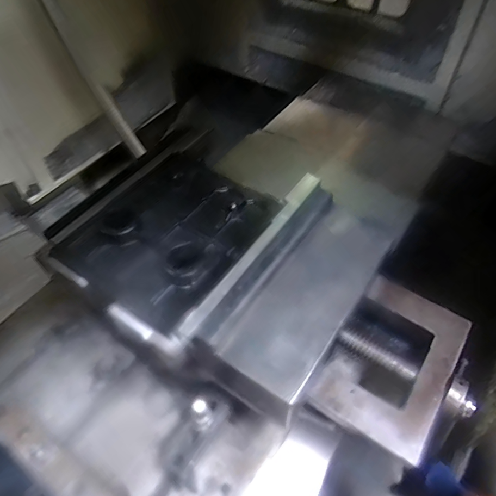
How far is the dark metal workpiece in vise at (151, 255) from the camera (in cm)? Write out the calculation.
Edges: (221, 174), (104, 302)
Real size ~ 23.5 cm
Size in the image = sqrt((221 - 104)**2 + (302 - 174)**2) = 173 px
Focal length ~ 400 px
Depth = focal length * real size / size in the image = 400 * 23.5 / 173 = 54.3 cm
